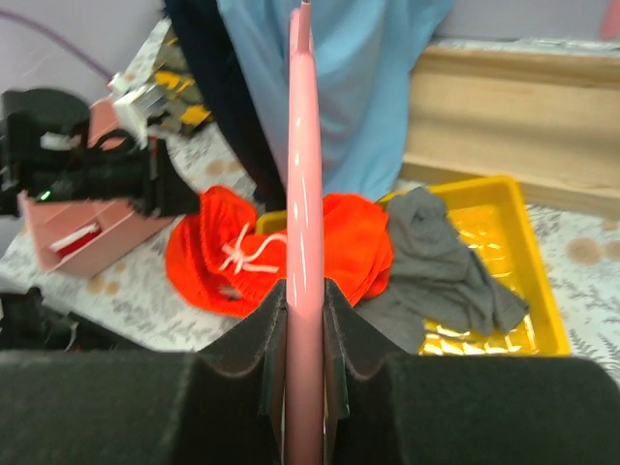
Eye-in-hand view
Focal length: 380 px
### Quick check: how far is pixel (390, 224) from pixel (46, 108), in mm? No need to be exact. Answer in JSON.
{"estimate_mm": 393}

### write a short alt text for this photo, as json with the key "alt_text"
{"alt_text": "a wrist camera view of a gripper above a tray and some crumpled cloth items on a speckled surface"}

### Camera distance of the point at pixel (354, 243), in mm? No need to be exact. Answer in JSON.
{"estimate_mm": 478}

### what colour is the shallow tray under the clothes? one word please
yellow

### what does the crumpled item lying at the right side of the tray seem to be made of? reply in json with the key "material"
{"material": "fabric"}

